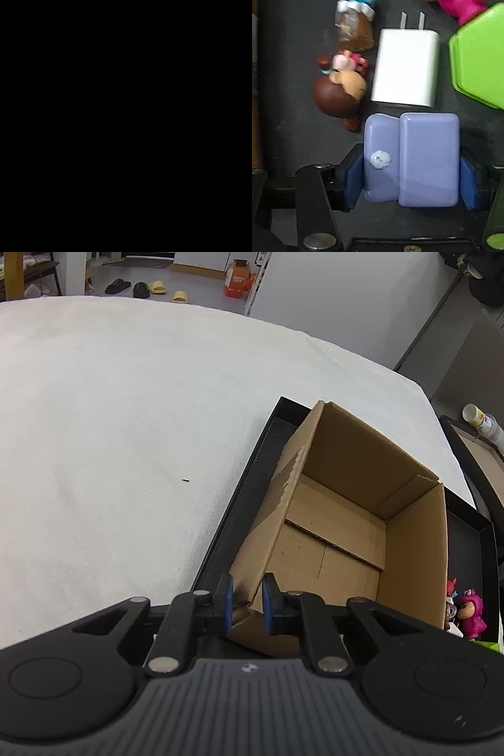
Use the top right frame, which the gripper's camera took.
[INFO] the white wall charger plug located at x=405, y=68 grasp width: 3.5cm
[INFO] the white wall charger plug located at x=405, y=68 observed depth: 17.8cm
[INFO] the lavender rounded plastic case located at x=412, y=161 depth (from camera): 11.8cm
